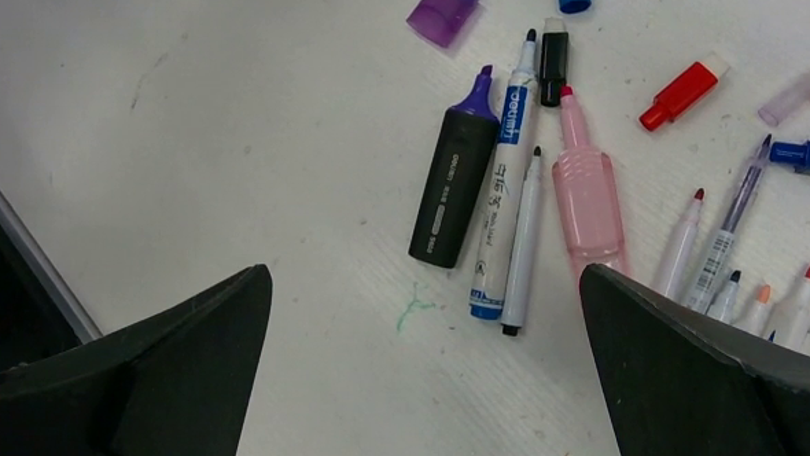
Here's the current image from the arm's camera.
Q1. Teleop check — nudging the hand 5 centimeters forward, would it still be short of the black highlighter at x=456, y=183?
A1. yep

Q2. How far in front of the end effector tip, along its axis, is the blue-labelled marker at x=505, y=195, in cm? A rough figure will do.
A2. Around 7 centimeters forward.

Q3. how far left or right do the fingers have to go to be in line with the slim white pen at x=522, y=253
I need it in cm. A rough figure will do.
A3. 4 centimeters to the right to line up with the slim white pen at x=522, y=253.

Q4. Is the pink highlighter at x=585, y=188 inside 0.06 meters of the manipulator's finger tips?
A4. nope

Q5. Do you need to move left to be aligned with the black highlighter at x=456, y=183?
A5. nope

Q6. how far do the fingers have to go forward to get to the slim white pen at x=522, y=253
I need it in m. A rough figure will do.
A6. 0.05 meters more.

